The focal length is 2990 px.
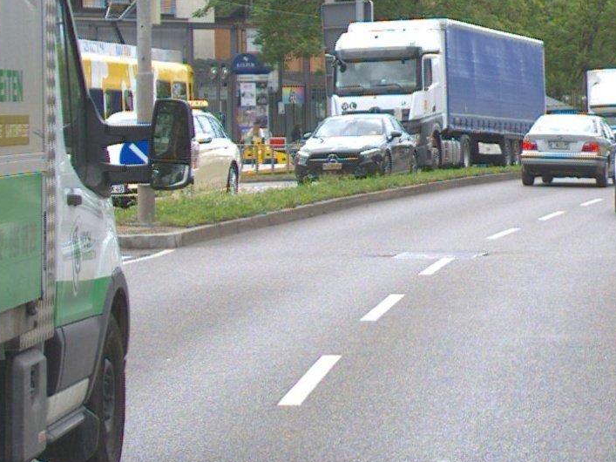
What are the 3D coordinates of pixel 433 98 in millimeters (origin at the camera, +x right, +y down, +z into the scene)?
(3165, -3321, 75450)

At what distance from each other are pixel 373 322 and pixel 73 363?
33.0 feet

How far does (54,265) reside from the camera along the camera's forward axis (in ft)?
33.2

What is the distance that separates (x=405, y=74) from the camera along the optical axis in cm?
7566

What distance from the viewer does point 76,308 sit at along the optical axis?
419 inches

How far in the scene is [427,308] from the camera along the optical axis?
2177 centimetres

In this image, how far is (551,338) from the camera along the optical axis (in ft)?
62.7

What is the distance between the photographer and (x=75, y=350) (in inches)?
414

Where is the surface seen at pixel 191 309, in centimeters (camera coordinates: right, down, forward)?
(-84, 55, 2153)

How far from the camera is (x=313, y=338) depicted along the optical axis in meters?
19.1

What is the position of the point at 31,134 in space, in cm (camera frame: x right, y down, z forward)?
(-90, -31, 974)

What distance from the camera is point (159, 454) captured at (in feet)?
43.2

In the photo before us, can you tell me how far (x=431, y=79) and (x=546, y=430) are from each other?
6167cm

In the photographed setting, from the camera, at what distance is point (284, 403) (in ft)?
49.4
